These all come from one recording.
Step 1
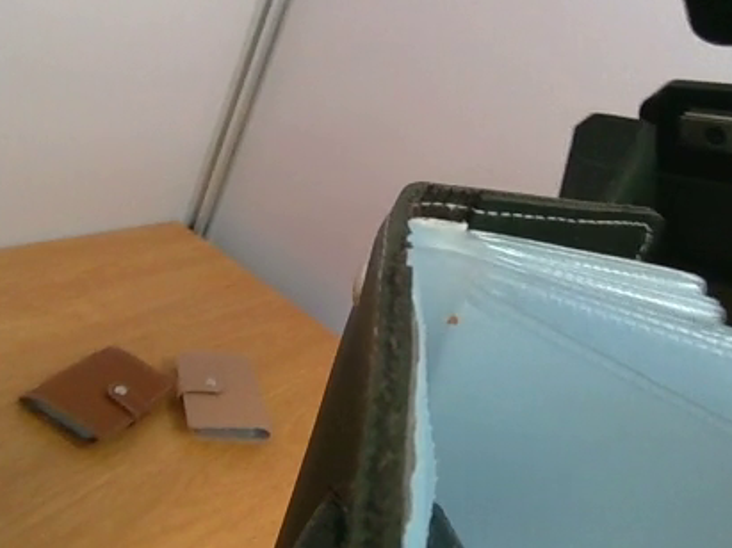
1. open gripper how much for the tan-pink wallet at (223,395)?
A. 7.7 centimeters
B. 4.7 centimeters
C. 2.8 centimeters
A. 7.7 centimeters
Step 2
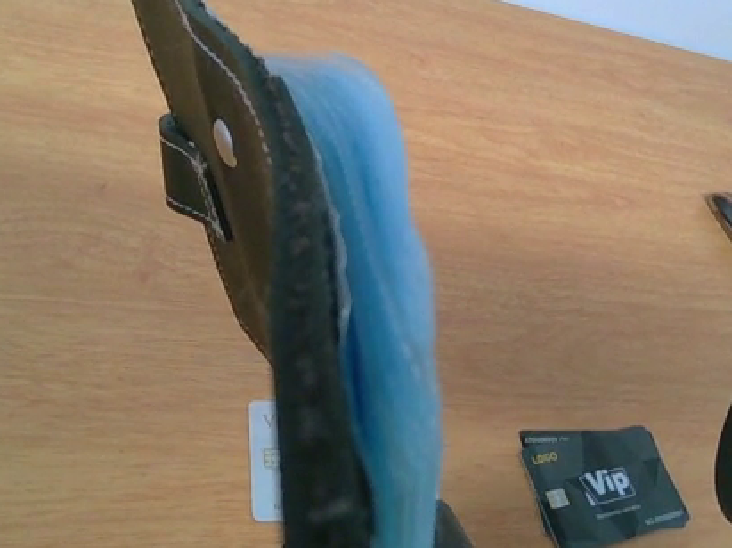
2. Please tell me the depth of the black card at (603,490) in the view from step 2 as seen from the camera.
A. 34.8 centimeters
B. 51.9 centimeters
A. 34.8 centimeters
